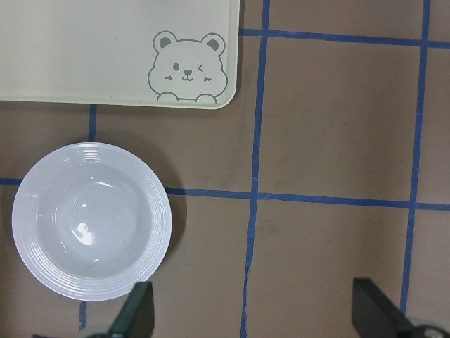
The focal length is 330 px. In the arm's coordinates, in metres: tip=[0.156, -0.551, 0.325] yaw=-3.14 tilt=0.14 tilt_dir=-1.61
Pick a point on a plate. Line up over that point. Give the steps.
Plate: at (93, 216)
Spot straight below the gripper: (234, 213)
Gap right in the image ≈ -0.207 m
Gap up in the image ≈ 0.001 m
Image right, in the arm's axes = (cos(yaw), sin(yaw)) = (cos(-3.14), sin(-3.14)) = (-1.000, -0.002)
Image up, in the arm's axes = (-sin(yaw), cos(yaw)) = (0.002, -1.000)
Move = gap right × image right + gap up × image up = -0.207 × (-1.000, -0.002) + 0.001 × (0.002, -1.000) = (0.207, -0.001) m
Goal = tip + move = (0.156, -0.551) + (0.207, -0.001) = (0.363, -0.552) m
Length of the move = √(0.207² + (-0.001)²) = 0.207 m
Already lined up (within 0.02 m)? 0.207 ≥ 0.02, so no
